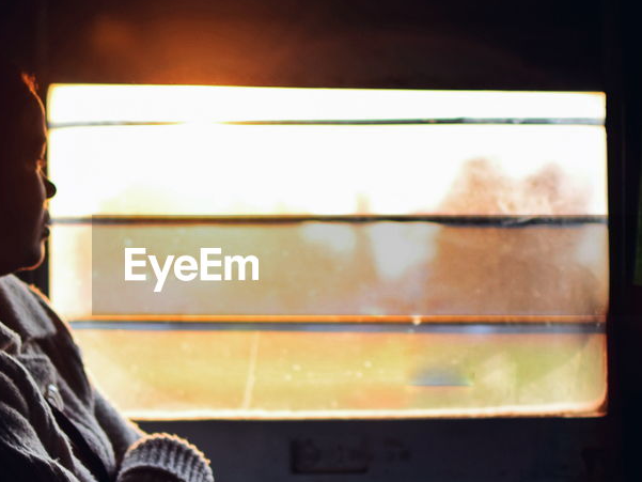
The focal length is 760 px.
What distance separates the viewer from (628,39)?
2079mm

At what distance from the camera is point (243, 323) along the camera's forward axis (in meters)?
2.14

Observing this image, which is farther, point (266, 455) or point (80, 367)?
point (266, 455)

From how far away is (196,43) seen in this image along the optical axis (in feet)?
6.84

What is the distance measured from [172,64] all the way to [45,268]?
664mm

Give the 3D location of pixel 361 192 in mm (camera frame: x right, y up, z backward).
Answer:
(111, 132, -2125)

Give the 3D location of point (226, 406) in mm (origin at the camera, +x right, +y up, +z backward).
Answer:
(-264, -464, -2110)

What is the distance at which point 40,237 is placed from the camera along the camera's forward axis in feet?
3.62

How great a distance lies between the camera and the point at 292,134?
212cm

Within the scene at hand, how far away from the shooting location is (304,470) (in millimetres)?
2051

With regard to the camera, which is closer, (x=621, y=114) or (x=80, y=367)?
(x=80, y=367)

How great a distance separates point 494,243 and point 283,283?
23.3 inches

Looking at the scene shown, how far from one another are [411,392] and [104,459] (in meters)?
1.13

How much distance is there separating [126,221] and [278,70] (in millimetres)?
592

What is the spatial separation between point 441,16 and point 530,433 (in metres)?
1.16

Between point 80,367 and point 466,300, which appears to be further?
point 466,300

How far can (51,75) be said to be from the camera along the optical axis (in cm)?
208

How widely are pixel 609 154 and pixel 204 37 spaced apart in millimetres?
1144

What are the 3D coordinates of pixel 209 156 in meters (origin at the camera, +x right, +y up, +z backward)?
(-0.31, 0.23, -2.11)

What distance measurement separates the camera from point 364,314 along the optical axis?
6.93 feet

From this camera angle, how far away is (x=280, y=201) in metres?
2.12
